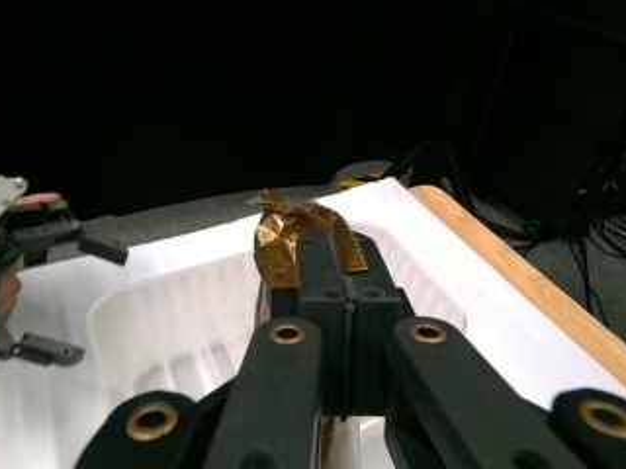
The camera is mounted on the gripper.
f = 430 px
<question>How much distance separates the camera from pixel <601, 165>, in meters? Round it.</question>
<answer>1.50 meters.</answer>
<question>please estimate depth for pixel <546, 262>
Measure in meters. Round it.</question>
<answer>1.53 meters.</answer>
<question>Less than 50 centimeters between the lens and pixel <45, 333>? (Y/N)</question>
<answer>Y.</answer>
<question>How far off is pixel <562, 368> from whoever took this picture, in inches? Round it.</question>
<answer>15 inches.</answer>
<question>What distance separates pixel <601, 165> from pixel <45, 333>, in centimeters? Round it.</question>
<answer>171 centimeters.</answer>
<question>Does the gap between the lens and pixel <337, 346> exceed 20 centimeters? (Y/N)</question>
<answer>N.</answer>
